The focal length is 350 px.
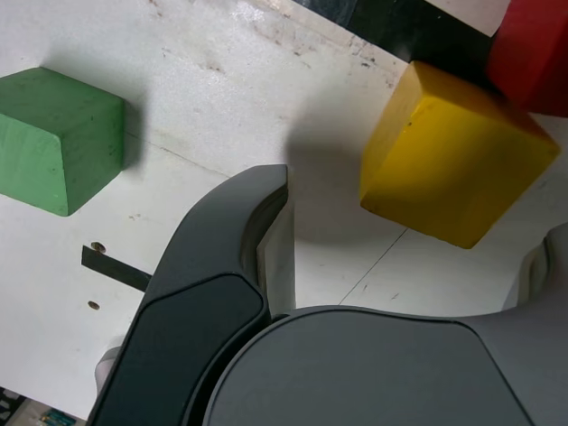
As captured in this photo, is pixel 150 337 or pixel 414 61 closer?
pixel 150 337

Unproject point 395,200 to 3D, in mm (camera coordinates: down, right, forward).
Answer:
(-4, 35, 111)

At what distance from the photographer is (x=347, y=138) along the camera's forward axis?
14.2 cm

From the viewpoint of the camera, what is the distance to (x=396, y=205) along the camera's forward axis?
112mm

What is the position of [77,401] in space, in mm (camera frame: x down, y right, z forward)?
(202, -222, 372)

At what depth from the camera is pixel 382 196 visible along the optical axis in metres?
0.112

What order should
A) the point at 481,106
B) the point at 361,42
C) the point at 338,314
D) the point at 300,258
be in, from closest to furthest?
the point at 338,314, the point at 481,106, the point at 361,42, the point at 300,258

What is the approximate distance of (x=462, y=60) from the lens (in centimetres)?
11.8

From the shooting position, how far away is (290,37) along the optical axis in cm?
12.4

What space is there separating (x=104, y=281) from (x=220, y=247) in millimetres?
187

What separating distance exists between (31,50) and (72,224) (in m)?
0.097

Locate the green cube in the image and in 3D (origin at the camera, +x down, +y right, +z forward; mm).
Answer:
(53,136), at (-27, -80, 121)

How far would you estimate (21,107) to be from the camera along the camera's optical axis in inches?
4.92

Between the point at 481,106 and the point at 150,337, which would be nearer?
the point at 150,337

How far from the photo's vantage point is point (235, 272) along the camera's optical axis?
76 millimetres

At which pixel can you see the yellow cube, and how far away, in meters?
(450, 158), 0.100 meters

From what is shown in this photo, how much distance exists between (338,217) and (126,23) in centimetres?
11.8

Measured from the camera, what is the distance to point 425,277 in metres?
0.177
